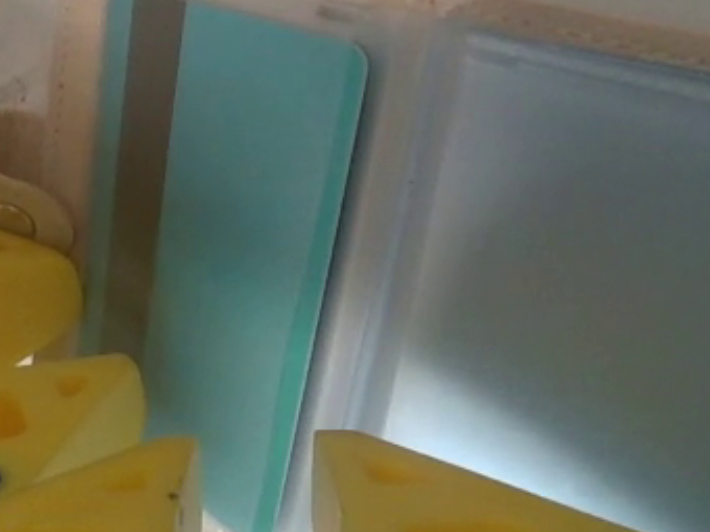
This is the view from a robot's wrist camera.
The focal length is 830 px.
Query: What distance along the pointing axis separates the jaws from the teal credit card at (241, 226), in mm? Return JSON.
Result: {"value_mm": 46}
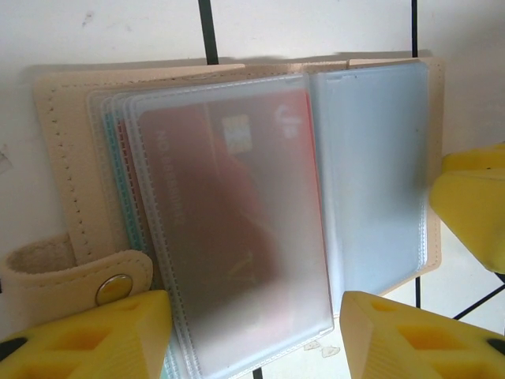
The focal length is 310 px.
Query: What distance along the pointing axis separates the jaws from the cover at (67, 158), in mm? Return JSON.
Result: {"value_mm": 7}
